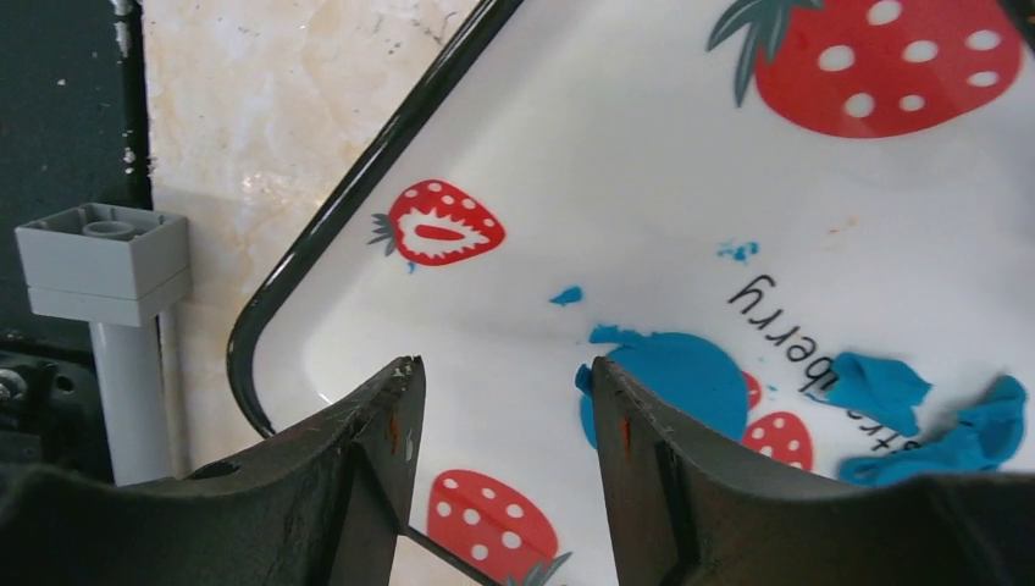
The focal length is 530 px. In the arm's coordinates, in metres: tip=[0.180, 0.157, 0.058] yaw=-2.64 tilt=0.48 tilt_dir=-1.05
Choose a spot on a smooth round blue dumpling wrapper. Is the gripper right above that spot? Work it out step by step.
Smooth round blue dumpling wrapper: pixel (674, 360)
Where the gripper would land: (507, 306)
Error right in the image ≈ 0.061 m
Error up in the image ≈ -0.020 m
Image right, in the arm's axes = (cos(yaw), sin(yaw)) = (cos(-2.64), sin(-2.64)) = (-0.877, -0.481)
Image up, in the arm's axes = (-sin(yaw), cos(yaw)) = (0.481, -0.877)
Move = error right × image right + error up × image up = 0.061 × (-0.877, -0.481) + (-0.020) × (0.481, -0.877) = (-0.063, -0.012) m
Target = tip + move = (0.180, 0.157) + (-0.063, -0.012) = (0.117, 0.145) m
Distance to move = √((-0.063)² + (-0.012)²) = 0.064 m
Lined up (within 0.02 m)? 0.064 ≥ 0.02, so no
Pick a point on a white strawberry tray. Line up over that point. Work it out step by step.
White strawberry tray: pixel (800, 226)
Where the gripper would land: (507, 306)
Error right in the image ≈ 0.098 m
Error up in the image ≈ 0.032 m
Image right, in the arm's axes = (cos(yaw), sin(yaw)) = (cos(-2.64), sin(-2.64)) = (-0.877, -0.481)
Image up, in the arm's axes = (-sin(yaw), cos(yaw)) = (0.481, -0.877)
Move = error right × image right + error up × image up = 0.098 × (-0.877, -0.481) + 0.032 × (0.481, -0.877) = (-0.071, -0.075) m
Target = tip + move = (0.180, 0.157) + (-0.071, -0.075) = (0.109, 0.082) m
Distance to move = √((-0.071)² + (-0.075)²) = 0.103 m
Lined up before moving (within 0.02 m)? 0.103 ≥ 0.02, so no
